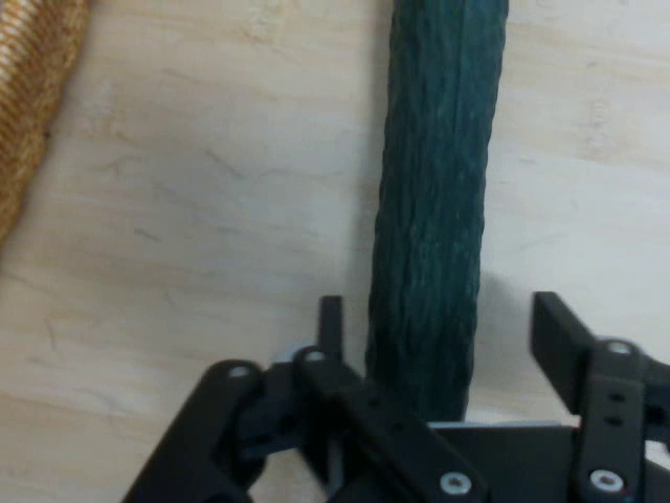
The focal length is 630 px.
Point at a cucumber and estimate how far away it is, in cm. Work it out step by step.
Position in the image: (447, 42)
Opposite edges: (379, 201), (482, 211)
Apparent size = sqrt((482 - 379)**2 + (211 - 201)**2) = 103 px
Actual size ~ 3.5 cm
Depth = focal length * actual size / apparent size = 630 * 3.5 / 103 = 21.4 cm
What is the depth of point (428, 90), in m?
0.212
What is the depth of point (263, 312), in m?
0.233
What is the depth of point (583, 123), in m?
0.244
